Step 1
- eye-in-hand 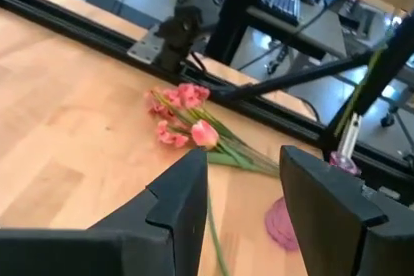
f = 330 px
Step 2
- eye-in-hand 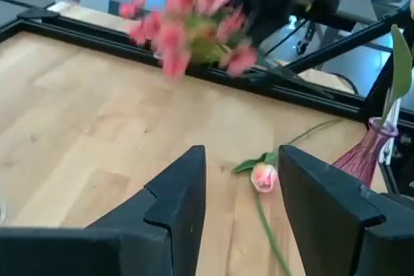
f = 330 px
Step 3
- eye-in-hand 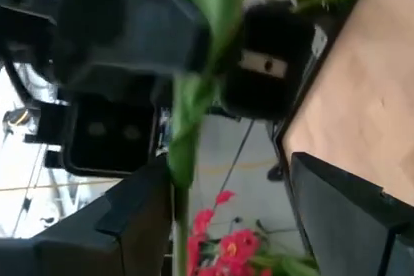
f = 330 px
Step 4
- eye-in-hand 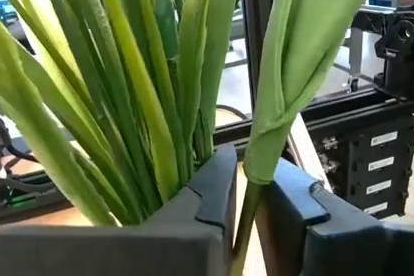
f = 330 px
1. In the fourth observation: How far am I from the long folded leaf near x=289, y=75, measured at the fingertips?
About 0.042 m
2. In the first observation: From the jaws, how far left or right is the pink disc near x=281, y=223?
Right: 0.089 m
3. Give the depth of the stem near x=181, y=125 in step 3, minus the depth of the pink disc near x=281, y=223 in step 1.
-0.372 m
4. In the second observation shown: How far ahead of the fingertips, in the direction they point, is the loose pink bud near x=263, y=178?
About 0.303 m
